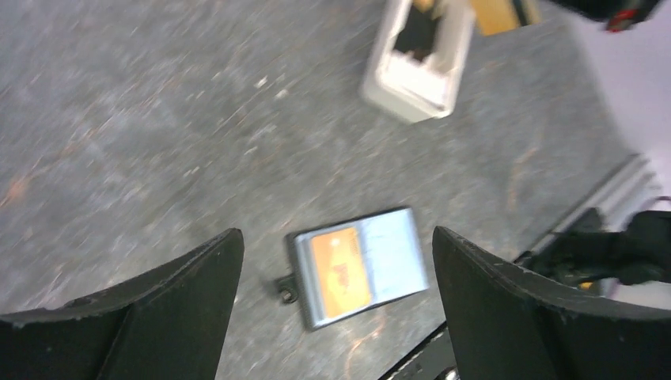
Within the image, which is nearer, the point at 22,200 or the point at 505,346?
the point at 505,346

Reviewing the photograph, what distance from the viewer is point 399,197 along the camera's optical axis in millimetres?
420

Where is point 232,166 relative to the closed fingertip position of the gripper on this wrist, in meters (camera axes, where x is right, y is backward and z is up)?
(-0.108, -0.195, 0.043)

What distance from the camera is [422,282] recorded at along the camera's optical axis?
1.293 feet

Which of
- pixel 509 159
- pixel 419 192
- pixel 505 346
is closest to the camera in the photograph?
pixel 505 346

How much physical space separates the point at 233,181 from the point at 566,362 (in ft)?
1.054

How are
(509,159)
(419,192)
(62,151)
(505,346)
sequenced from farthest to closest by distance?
(509,159), (419,192), (62,151), (505,346)

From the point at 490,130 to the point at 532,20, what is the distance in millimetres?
211

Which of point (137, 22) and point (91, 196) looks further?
point (137, 22)

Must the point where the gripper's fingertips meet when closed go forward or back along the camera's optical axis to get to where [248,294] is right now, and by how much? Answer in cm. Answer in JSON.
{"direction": "forward", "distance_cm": 18.6}

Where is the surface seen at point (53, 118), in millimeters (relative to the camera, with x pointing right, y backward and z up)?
(-246, -289, 62)

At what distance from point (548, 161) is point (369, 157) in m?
0.328

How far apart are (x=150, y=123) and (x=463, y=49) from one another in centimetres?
35.7

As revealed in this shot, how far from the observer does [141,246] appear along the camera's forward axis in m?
0.304

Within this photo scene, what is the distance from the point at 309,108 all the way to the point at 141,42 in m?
0.175

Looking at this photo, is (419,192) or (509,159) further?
(509,159)

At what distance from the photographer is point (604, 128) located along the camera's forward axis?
0.622 m

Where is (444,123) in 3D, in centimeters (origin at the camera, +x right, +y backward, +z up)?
(14.1, -46.5, 9.3)

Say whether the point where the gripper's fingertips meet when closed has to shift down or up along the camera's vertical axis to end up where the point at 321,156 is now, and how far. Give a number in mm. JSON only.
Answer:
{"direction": "up", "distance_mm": 58}

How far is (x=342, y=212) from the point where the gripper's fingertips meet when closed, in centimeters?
23.7

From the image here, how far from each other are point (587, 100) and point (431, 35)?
14.05 inches

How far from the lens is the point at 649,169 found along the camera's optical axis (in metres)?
0.662

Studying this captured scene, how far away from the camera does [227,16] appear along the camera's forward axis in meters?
0.362

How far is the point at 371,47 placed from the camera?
43.2 centimetres

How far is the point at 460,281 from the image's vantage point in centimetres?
11.3

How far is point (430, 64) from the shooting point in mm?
456

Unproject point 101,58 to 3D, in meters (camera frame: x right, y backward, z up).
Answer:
(-0.219, -0.309, 0.121)
